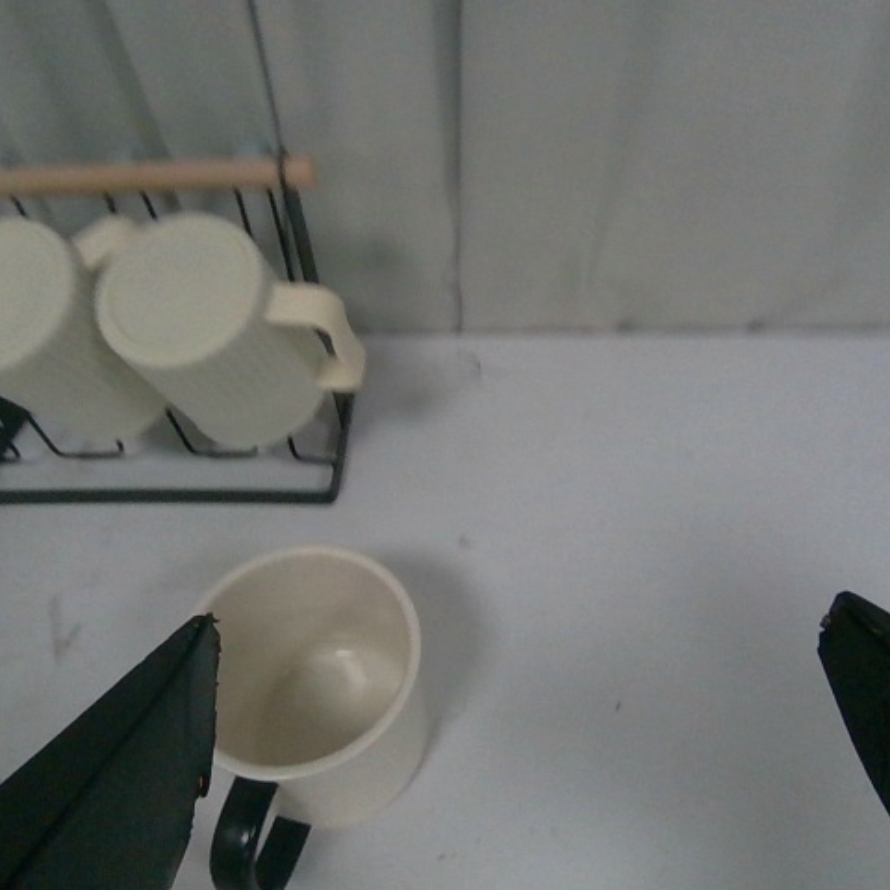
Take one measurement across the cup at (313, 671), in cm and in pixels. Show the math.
True size ≈ 11.4 cm
Endpoints: (308, 547), (320, 827)
Size in the image = √((320 - 308)² + (827 - 547)²) = 280 px
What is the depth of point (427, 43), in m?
0.352
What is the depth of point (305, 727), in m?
0.345
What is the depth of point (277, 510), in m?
0.434
